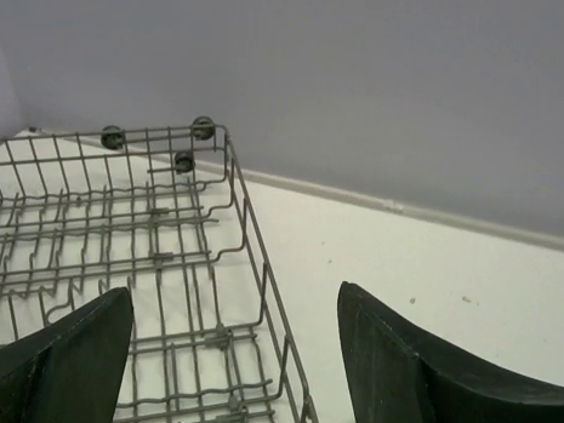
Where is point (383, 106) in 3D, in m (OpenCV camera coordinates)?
(0.125, -0.130, 0.608)

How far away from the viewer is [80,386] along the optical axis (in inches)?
3.88

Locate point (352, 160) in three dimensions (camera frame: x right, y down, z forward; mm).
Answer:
(95, -69, 666)

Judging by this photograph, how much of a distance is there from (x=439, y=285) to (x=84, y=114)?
23.05 inches

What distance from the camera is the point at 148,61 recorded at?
2.177 ft

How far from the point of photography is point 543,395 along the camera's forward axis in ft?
0.219

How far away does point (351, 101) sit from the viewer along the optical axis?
61.5 centimetres

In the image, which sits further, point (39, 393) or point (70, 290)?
point (70, 290)

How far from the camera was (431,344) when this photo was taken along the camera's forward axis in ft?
0.321

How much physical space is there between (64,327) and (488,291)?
532mm

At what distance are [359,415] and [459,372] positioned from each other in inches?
1.91

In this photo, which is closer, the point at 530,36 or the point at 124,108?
the point at 530,36

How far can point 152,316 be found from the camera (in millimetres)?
487

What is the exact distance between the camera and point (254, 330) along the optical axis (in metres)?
0.484

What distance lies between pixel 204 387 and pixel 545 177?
473 millimetres

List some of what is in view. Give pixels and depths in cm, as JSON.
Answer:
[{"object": "back wall", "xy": [346, 52], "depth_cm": 58.3}]

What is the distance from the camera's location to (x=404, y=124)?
0.614 meters
